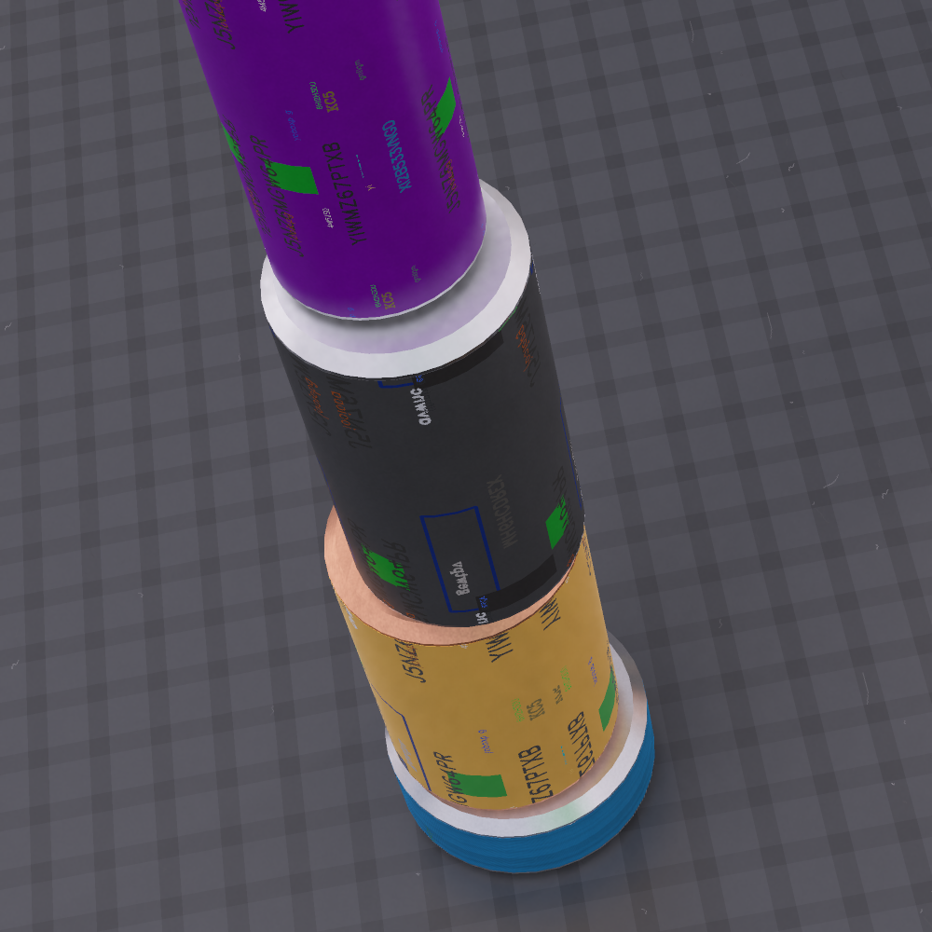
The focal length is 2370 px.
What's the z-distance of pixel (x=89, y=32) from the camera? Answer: ~1020 millimetres
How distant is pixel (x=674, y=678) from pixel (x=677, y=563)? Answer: ~46 millimetres
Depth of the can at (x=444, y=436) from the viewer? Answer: ~573 millimetres
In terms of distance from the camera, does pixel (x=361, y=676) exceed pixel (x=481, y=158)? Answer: no
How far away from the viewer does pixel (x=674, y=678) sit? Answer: ~796 millimetres
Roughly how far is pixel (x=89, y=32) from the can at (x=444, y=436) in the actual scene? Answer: ~506 millimetres
